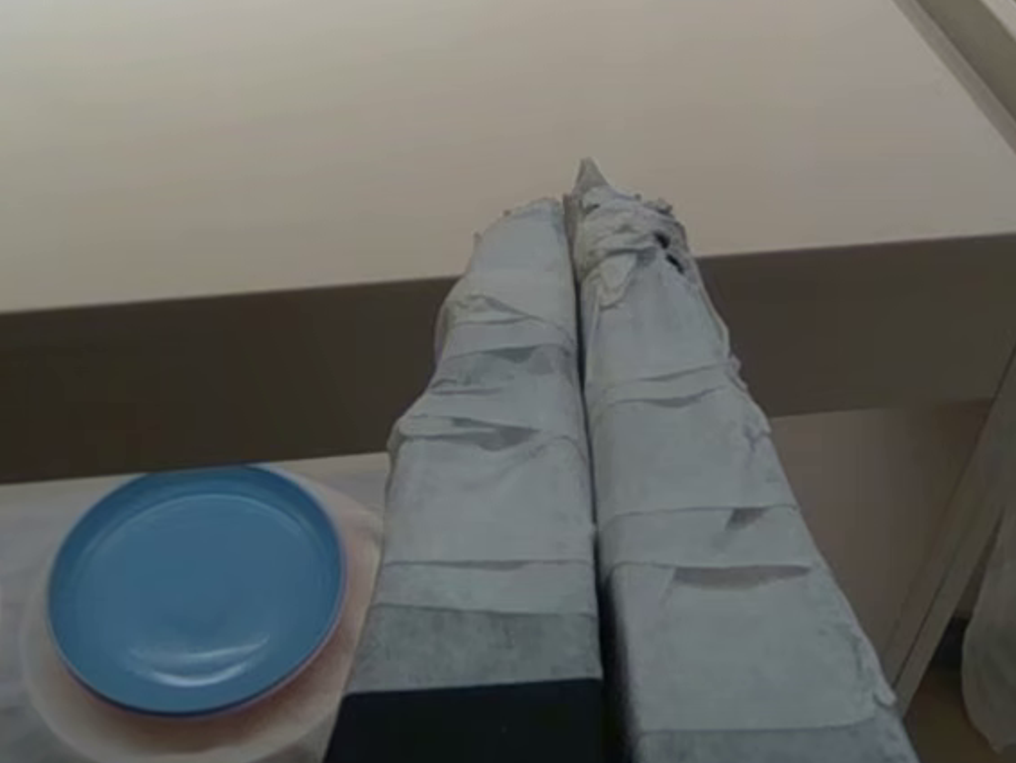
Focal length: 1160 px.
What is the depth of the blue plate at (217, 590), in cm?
74.0
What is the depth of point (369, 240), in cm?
40.4
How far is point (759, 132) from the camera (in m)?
0.45
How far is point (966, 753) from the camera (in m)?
0.77
